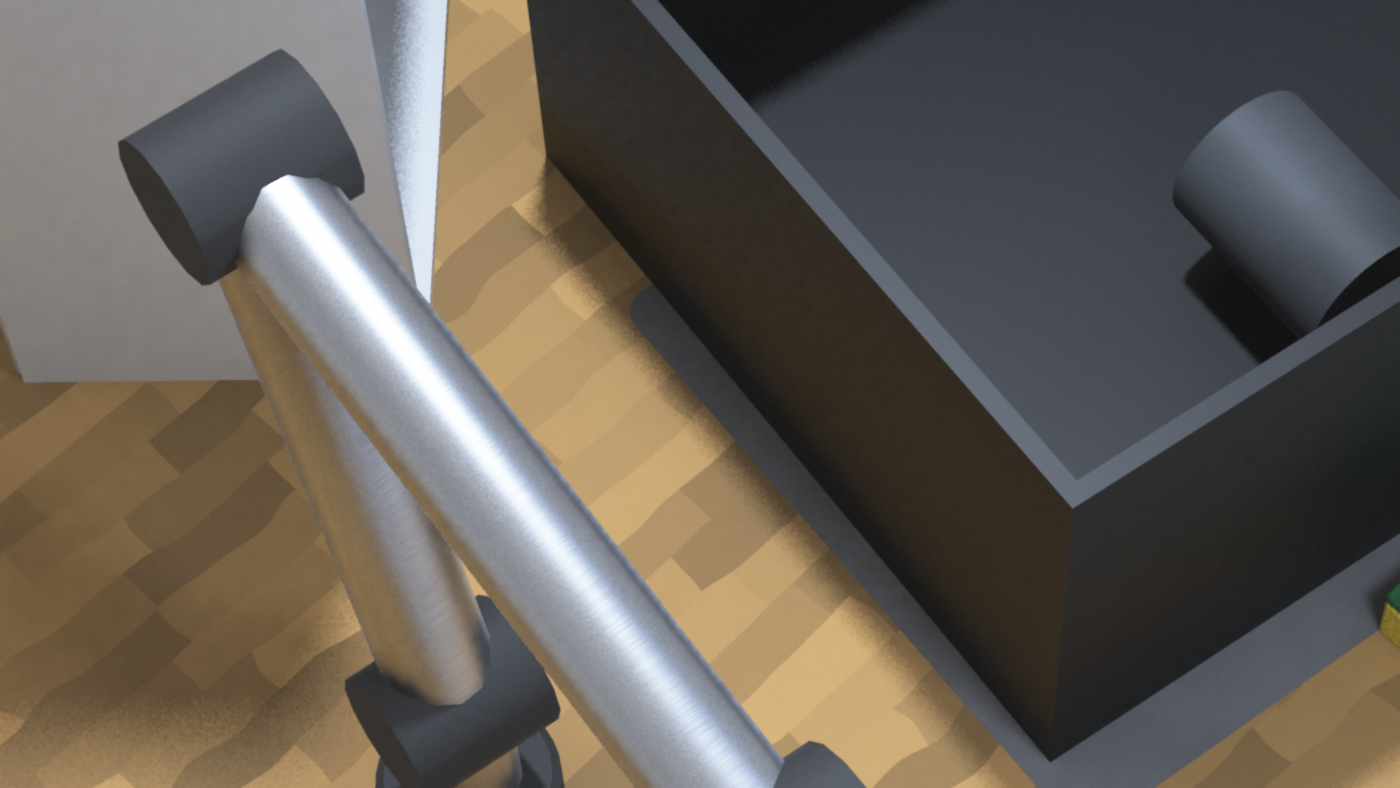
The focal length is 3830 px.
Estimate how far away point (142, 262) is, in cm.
170.3
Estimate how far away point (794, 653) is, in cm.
169.9
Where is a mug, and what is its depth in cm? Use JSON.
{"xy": [1291, 211], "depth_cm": 169.9}
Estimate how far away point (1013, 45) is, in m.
1.87
